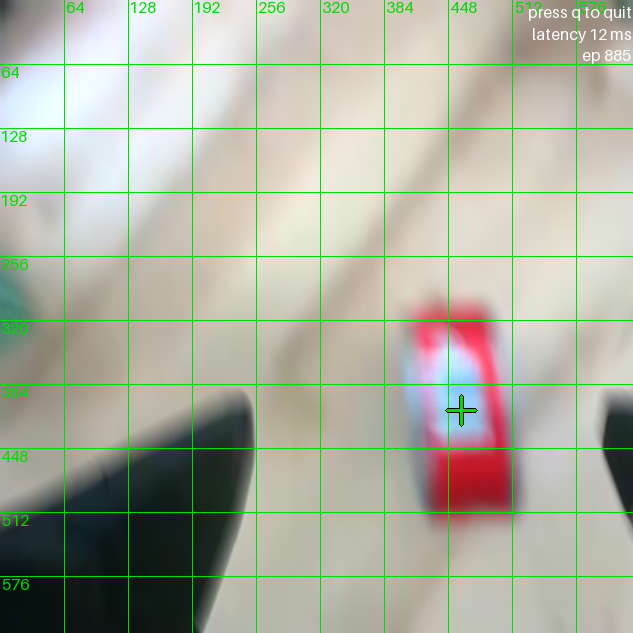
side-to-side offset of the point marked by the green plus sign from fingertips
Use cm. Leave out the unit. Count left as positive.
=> -1.7
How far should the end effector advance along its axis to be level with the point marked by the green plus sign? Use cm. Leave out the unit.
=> 7.2
